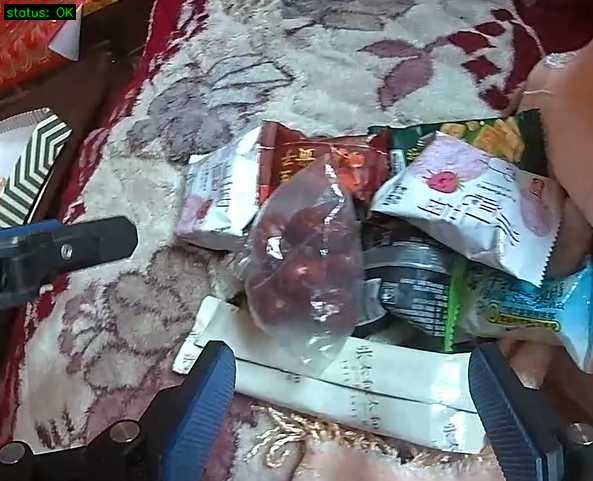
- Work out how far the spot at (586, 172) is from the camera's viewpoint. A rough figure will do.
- about 146 millimeters
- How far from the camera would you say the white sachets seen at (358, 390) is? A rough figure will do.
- about 172 millimeters
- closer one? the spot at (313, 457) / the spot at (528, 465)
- the spot at (528, 465)
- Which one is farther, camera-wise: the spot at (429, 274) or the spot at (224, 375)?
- the spot at (429, 274)
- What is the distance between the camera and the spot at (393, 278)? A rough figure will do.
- about 176 millimeters
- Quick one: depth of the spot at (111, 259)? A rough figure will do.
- about 165 millimeters
